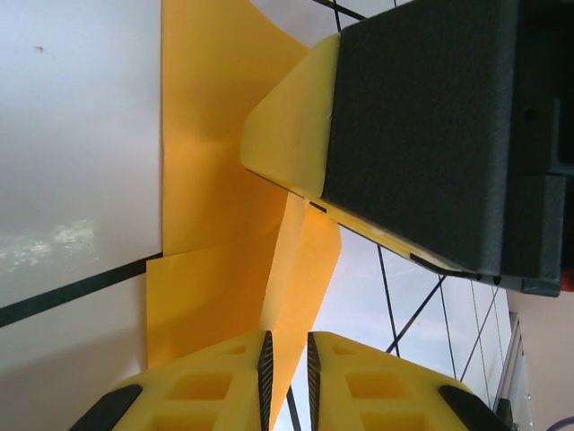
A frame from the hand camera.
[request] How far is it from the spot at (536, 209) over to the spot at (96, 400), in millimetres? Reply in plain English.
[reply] Roughly 106 millimeters.
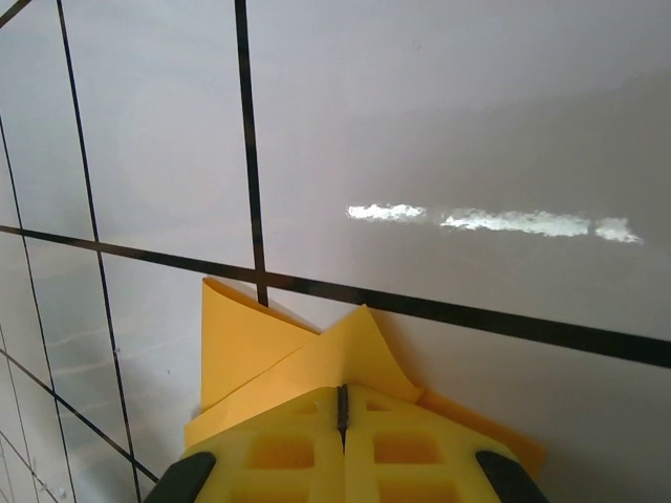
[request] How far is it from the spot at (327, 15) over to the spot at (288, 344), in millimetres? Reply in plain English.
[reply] Roughly 73 millimeters.
